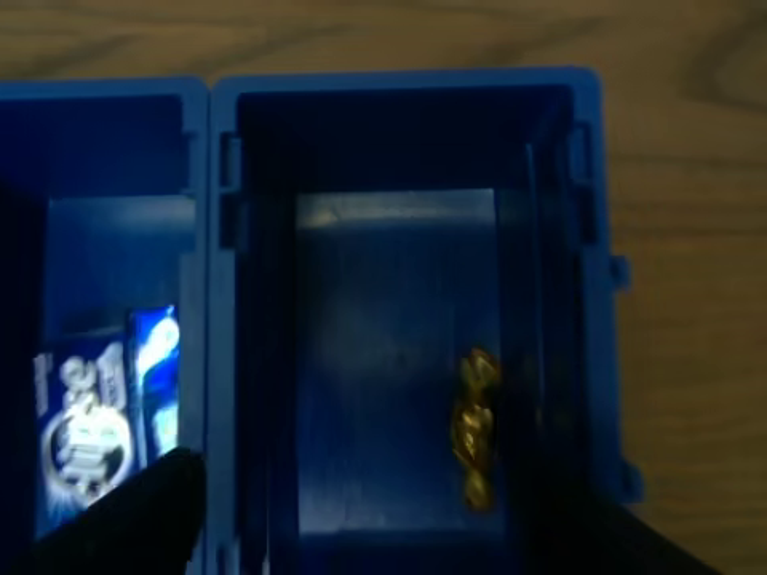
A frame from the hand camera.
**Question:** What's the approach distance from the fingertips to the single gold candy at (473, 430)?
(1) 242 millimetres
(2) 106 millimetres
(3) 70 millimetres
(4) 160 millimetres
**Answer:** 3

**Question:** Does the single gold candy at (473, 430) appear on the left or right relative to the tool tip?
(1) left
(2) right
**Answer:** 2

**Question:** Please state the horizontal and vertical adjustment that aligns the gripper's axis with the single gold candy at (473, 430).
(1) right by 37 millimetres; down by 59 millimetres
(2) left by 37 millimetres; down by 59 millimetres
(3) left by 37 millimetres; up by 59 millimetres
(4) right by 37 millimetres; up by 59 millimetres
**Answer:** 1

